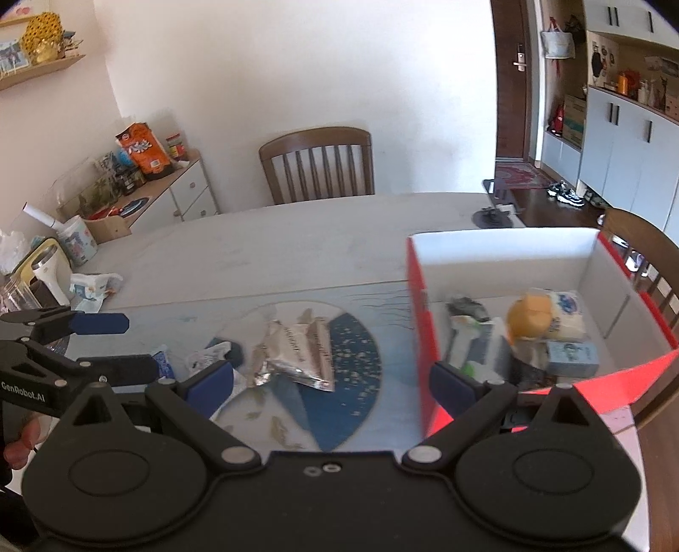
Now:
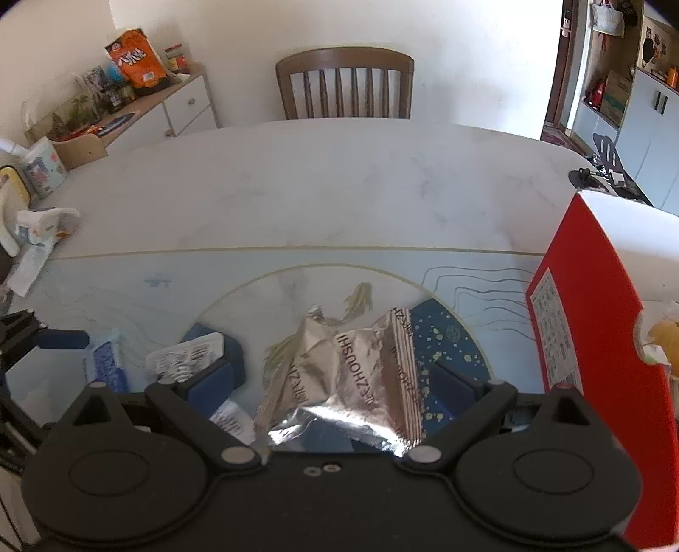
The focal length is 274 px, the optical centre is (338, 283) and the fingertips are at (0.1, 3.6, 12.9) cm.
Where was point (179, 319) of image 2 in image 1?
[204, 337]
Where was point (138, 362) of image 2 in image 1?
[180, 361]
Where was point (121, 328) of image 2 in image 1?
[167, 344]
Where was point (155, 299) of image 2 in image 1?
[187, 328]
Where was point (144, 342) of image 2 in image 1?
[182, 350]
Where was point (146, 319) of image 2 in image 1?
[184, 338]
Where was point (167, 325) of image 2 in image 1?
[196, 340]
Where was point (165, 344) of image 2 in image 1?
[196, 350]
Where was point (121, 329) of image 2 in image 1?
[167, 345]
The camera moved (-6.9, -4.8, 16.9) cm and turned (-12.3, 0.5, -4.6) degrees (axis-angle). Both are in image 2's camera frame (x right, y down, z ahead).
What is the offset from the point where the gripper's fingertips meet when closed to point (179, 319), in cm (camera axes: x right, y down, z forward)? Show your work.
Match in image 1: (204, 337)
Lens distortion: significant, but it mostly cancels in the depth
Without the rotation = (204, 337) rotated by (12.3, -0.5, 4.6) degrees = (201, 267)
Parallax in y = 267 − 319 = -52 px
Pixels from centre = 267 − 283 = -16 px
Depth = (focal length × move down − pixels from centre × move ahead) ÷ parallax = (274 × (-4.8) − (-16) × 16.9) ÷ (-52) = (-1315.2 − (-270.4)) ÷ (-52) = -1044.8 ÷ (-52) = 20.1 cm
Right of the camera ≈ -13.3 cm
Down from the camera ≈ 3.1 cm
Offset = (right, down, depth) − fingertips = (-13.3, 3.1, 20.1) − (0.1, 3.6, 12.9) = (-13.4, -0.5, 7.2) cm
Between the fingers? no
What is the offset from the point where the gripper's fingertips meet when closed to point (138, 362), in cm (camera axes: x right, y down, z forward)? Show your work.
Match in image 1: (180, 361)
Lens distortion: significant, but it mostly cancels in the depth
Without the rotation = (180, 361) rotated by (12.3, -0.5, 4.6) degrees = (179, 288)
Parallax in y = 288 − 362 = -74 px
Pixels from centre = 288 − 283 = 5 px
Depth = (focal length × move down − pixels from centre × move ahead) ÷ parallax = (274 × (-4.8) − 5 × 16.9) ÷ (-74) = (-1315.2 − 84.5) ÷ (-74) = -1399.7 ÷ (-74) = 18.9 cm
Right of the camera ≈ -17.8 cm
Down from the camera ≈ 7.1 cm
Offset = (right, down, depth) − fingertips = (-17.8, 7.1, 18.9) − (0.1, 3.6, 12.9) = (-17.9, 3.5, 6.0) cm
Between the fingers? no
